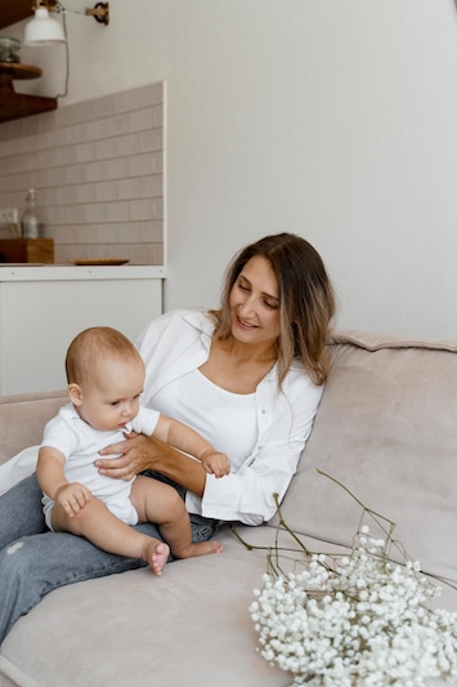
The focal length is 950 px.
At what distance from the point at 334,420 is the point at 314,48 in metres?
1.27

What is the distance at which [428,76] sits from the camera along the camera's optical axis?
243 centimetres

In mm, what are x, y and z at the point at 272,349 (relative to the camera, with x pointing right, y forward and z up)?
(99, 2151, -15)

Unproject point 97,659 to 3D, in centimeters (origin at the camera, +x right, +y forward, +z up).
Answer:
(-20, 142, -47)

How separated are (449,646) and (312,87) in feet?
6.29

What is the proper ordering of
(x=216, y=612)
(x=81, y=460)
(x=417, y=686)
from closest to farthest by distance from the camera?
(x=417, y=686) < (x=216, y=612) < (x=81, y=460)

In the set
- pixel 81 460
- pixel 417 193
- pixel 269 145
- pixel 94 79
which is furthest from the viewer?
pixel 94 79

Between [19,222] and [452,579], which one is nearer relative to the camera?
[452,579]

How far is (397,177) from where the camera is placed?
8.29 ft

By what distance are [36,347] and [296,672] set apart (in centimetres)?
210

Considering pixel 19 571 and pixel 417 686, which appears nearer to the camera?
pixel 417 686

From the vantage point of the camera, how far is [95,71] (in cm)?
380

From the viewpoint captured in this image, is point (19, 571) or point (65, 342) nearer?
point (19, 571)

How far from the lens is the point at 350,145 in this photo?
2.66 metres

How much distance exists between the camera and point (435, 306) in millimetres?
2436

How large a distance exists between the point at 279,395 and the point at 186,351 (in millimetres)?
245

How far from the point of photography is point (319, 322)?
2059 mm

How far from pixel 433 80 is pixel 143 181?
1.41m

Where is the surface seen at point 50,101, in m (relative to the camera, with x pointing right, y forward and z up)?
(-0.76, 4.04, 1.04)

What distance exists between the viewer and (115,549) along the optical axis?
1.76m

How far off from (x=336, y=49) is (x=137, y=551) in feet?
5.32

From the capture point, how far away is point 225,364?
7.03ft

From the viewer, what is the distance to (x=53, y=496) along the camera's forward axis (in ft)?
5.55
